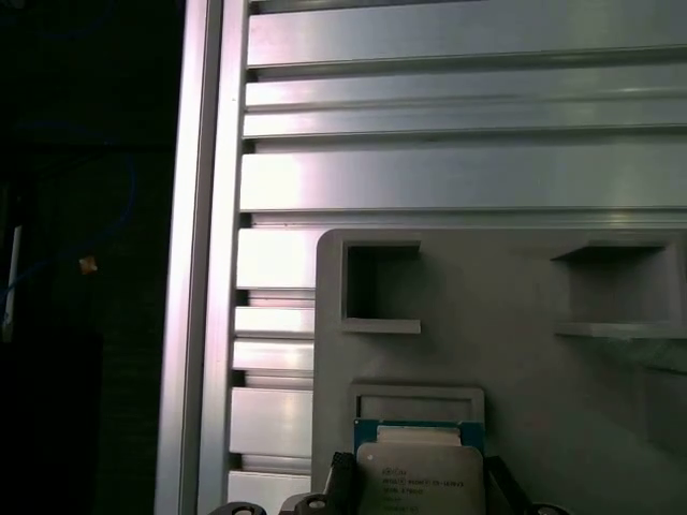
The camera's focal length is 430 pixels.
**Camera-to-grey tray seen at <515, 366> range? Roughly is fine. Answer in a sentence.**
I'd say 19 centimetres.

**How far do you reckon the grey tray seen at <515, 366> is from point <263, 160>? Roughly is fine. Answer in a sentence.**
They're about 16 centimetres apart.

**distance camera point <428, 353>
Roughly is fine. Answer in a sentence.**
It's roughly 20 centimetres from the lens.

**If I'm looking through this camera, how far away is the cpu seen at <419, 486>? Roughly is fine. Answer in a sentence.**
The cpu seen at <419, 486> sits about 14 centimetres away.

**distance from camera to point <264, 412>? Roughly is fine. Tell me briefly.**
Estimated at 20 centimetres.

